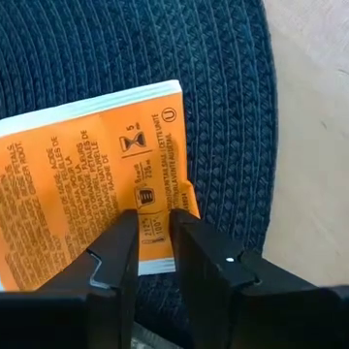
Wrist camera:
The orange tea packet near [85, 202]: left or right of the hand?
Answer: left
